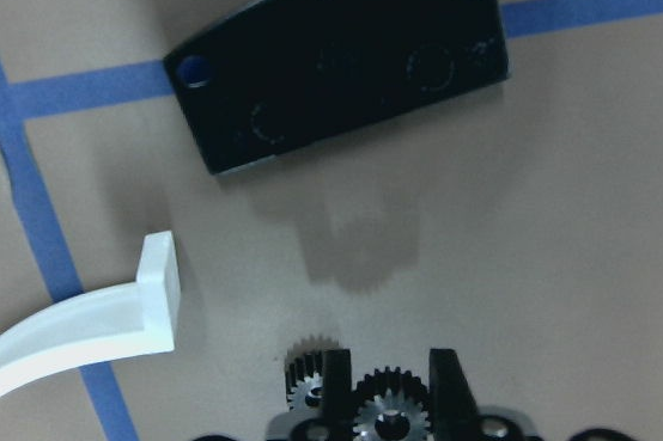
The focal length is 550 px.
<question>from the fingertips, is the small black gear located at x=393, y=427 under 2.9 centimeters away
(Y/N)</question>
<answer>Y</answer>
